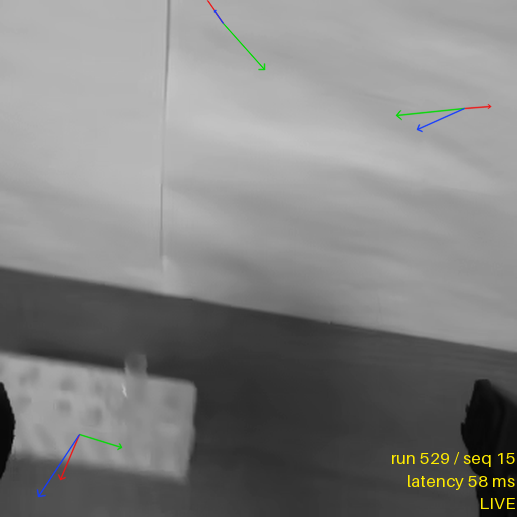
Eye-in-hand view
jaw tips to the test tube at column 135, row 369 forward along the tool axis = 0.23 m
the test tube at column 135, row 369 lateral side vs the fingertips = left
